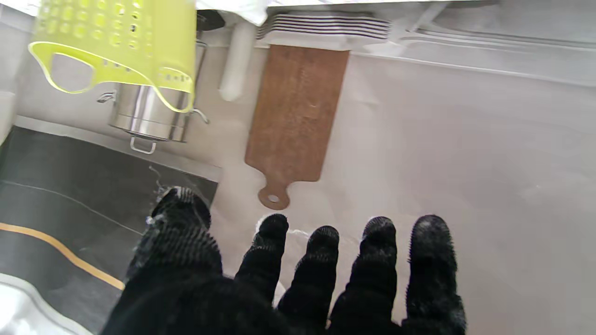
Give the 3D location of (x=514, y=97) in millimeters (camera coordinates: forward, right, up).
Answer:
(376, 332, 121)

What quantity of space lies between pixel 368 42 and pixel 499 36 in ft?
0.622

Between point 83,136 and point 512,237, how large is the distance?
971 mm

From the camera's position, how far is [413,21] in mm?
403

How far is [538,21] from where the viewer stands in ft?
1.164

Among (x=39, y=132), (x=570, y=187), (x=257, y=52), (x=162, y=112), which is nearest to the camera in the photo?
(x=570, y=187)

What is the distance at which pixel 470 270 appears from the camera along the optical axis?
398 mm

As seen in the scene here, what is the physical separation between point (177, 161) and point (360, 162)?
0.402 m

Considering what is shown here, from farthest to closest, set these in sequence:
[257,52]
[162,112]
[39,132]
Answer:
[39,132] → [162,112] → [257,52]

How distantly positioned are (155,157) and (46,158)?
39.0 centimetres

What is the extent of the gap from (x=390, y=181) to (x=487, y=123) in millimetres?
166

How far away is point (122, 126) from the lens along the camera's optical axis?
2.104 ft

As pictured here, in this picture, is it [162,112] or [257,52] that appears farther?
[162,112]

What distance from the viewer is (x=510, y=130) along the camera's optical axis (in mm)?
380

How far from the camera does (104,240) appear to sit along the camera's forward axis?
0.642m

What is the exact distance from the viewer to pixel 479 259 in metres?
0.394

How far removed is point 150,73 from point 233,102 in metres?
0.199

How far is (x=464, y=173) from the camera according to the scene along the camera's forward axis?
0.399m

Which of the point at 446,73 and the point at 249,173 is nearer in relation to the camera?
the point at 446,73

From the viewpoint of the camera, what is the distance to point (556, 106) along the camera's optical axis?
1.183 ft

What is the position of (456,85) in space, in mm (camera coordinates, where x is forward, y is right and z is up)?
(397, 257, 145)

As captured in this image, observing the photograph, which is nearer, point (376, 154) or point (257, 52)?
point (376, 154)

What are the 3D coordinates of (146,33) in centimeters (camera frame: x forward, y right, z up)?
(32.8, -18.9, 18.8)
